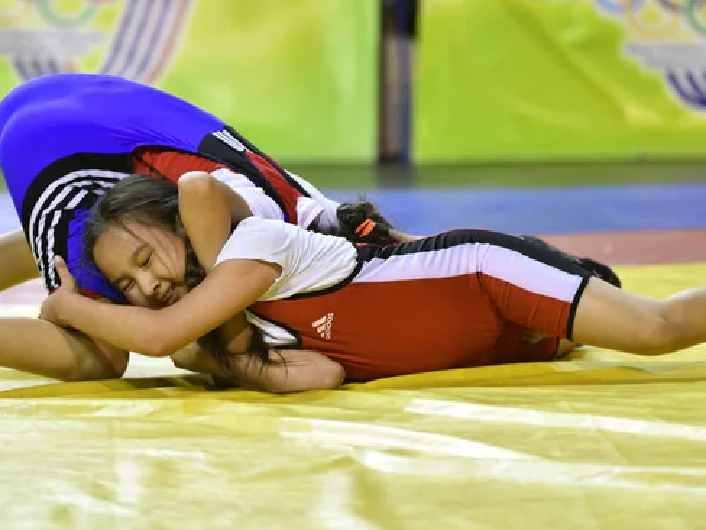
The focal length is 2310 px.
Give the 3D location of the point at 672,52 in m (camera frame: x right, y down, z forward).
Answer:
(1.74, -1.15, 12.58)

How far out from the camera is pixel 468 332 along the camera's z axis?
404 centimetres

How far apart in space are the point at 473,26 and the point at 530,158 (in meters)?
0.88

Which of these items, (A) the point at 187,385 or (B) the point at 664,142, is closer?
(A) the point at 187,385

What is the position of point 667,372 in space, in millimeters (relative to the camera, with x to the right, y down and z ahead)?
(546, 187, 4016)

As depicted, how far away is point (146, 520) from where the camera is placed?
257 cm

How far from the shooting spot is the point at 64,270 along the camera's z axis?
13.6ft

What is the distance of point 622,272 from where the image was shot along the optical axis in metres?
6.12

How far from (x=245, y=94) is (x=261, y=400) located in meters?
8.07

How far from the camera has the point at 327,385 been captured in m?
3.90

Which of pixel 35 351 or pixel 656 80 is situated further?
pixel 656 80

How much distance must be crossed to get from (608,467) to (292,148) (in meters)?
9.18

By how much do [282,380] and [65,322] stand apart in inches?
17.6

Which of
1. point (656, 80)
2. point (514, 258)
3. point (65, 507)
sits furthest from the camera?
point (656, 80)

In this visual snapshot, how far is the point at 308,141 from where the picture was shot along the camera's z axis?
1200cm

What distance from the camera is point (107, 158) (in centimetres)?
458

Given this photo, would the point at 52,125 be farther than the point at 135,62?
No

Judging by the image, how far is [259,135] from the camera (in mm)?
11891

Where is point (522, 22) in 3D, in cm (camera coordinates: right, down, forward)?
(90, -129, 1227)

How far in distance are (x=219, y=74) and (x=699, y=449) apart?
8778 millimetres

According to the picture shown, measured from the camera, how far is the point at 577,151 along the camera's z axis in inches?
499

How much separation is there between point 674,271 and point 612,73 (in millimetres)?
6489

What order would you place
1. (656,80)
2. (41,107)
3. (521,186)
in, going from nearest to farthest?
(41,107) → (521,186) → (656,80)
